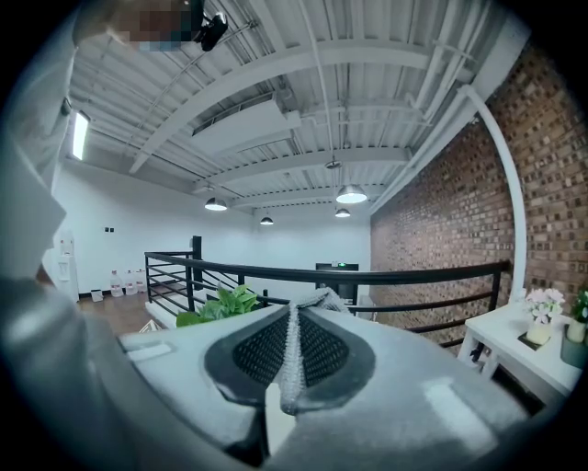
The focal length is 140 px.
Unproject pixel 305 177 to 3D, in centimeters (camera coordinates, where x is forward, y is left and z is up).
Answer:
(372.7, -28.8, 170.8)

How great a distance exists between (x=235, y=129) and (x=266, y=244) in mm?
5300

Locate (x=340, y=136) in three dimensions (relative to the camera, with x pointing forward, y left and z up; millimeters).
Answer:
(2070, -794, 1779)

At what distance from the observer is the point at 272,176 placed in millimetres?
3646

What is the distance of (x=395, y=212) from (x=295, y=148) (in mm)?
2861

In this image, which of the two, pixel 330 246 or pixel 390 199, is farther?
pixel 330 246

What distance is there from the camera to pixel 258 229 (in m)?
6.586

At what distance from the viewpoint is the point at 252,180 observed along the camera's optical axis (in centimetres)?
390.7

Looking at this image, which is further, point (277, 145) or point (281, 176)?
point (281, 176)

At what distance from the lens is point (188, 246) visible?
3.742m

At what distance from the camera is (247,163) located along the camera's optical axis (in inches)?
116.34

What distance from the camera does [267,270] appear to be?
969 millimetres

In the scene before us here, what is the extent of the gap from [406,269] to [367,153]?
2543 millimetres

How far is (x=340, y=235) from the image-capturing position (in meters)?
5.687

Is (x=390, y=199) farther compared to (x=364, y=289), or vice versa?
(x=364, y=289)

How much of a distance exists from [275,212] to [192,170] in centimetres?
391.2

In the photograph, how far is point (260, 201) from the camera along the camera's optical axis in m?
5.103
